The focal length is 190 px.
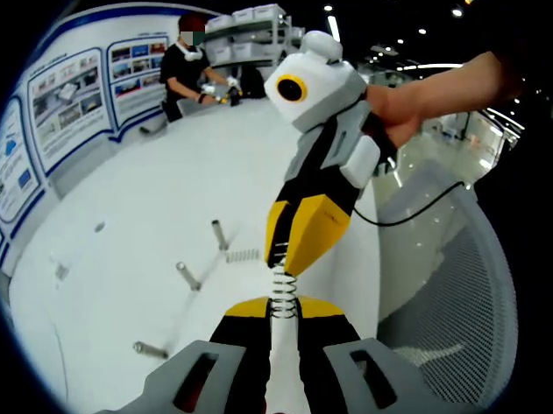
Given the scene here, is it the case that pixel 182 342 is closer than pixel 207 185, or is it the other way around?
pixel 182 342

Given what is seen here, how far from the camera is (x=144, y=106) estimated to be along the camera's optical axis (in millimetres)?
1588

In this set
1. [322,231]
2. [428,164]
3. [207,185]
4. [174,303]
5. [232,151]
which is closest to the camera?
[322,231]

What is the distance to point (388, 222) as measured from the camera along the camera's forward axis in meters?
0.308

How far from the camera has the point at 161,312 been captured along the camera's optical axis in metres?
0.190

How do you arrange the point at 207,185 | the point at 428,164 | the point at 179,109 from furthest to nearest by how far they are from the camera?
the point at 179,109, the point at 207,185, the point at 428,164

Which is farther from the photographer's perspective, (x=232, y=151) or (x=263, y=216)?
(x=232, y=151)

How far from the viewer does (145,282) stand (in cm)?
22.1

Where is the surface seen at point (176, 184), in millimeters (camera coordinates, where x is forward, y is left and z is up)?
(425, 255, 59)

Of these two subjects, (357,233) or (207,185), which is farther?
(207,185)

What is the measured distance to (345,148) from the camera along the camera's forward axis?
0.107m

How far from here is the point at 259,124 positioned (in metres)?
0.794

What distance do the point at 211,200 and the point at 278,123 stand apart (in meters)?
0.587

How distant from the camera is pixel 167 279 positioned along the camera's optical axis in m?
0.231

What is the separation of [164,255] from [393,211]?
42.5 cm

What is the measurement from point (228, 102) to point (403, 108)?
1638mm

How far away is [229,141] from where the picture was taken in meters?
0.636

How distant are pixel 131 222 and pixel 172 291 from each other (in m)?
0.216

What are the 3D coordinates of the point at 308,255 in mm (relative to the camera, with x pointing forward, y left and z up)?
(101, -18, -27)

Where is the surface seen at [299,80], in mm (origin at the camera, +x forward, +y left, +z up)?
(118, -17, 97)

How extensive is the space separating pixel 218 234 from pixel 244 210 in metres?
0.102

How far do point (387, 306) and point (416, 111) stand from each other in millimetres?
259

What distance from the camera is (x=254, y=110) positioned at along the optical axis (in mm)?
1072
